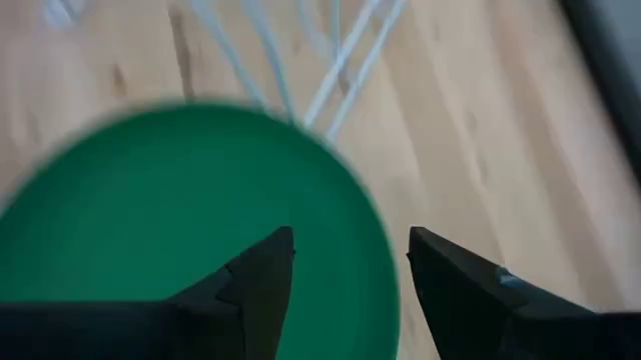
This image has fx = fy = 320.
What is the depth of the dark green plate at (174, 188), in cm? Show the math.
Real span: about 27.9 cm
Edges: (27, 185), (391, 260)
Apparent span = sqrt((391 - 27)^2 + (260 - 185)^2) = 372 px
Depth = focal length * real span / apparent span = 320 * 27.9 / 372 = 24.0 cm
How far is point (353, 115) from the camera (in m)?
0.273
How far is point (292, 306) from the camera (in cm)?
23.7
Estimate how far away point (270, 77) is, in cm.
27.7
